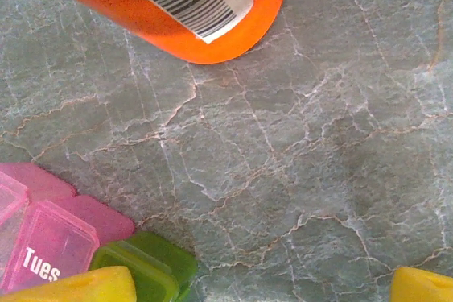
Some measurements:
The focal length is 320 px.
The planar move that aligns the end effector with the orange cylindrical bottle at 186,6 is one inch left and three inches up.
